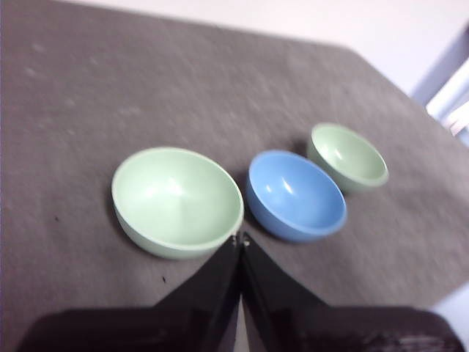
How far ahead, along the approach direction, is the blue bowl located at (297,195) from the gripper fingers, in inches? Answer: 13.4 in
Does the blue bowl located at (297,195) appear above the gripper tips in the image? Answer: yes
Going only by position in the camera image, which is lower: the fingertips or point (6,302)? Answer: point (6,302)
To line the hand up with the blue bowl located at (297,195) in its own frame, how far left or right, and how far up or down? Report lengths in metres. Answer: 0.083 m right, 0.125 m down
